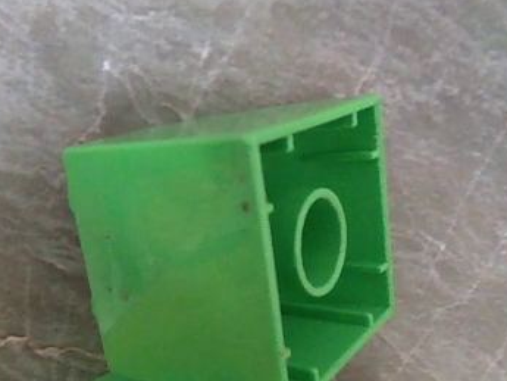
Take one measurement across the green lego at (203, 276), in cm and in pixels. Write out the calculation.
Physical size ≈ 4.1 cm
Edges: (91, 293), (390, 249)
Size in pixels = √((390 − 91)² + (293 − 249)²) = 302 px
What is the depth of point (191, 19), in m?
0.080
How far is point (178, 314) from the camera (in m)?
0.067
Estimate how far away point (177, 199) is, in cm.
6.2
